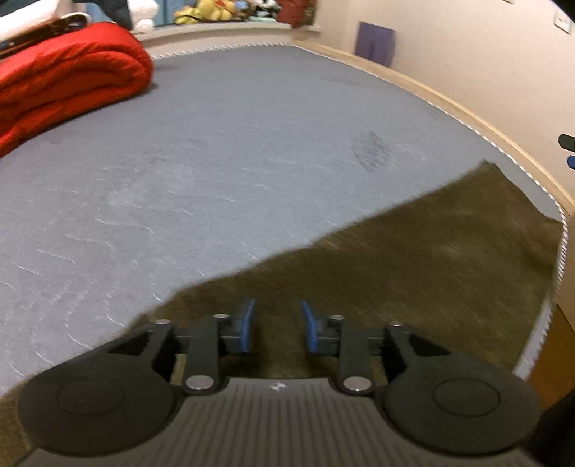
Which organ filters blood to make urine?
The kidney
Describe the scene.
A dark olive-brown cloth lies partly spread across a grey bed-like surface with a light-coloured edge. A puffy red item sits at the upper left, and a black gripper with two blue-tipped parts is at the bottom. Some small colourful items are along the far edge.
How far would I have to move to get from the spot at pixel (395, 28) to the grey mattress at (223, 151) in a straight line? Use inches.
55.0 inches
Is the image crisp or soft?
The image looks rather soft, with blurry fine detail.
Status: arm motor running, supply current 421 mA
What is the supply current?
421 mA
Could you estimate how far the grey mattress at (223, 151) is from the camera? Use inches.
14.1 inches
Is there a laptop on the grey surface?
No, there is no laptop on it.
how much farther is the spot at pixel (395, 28) compared to the spot at pixel (511, 206)
Use inches.
26.0 inches
